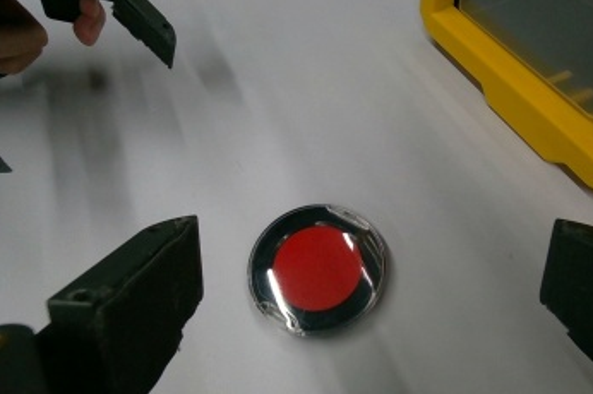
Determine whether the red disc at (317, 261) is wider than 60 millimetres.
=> No
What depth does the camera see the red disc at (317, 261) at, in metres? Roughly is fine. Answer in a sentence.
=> The red disc at (317, 261) lies at roughly 0.17 metres from the camera.
